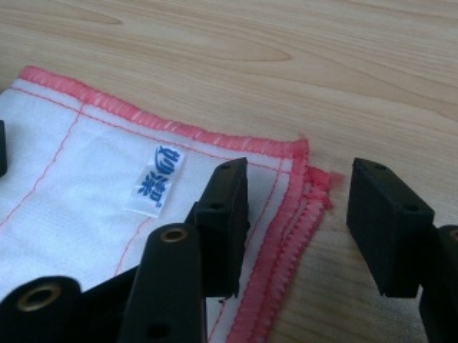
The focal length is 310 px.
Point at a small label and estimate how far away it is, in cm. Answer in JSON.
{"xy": [156, 180], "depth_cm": 11.9}
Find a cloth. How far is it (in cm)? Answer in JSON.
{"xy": [50, 225], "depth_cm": 11.5}
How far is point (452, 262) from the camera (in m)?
0.060
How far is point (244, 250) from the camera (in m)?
0.104
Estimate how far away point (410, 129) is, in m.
0.125
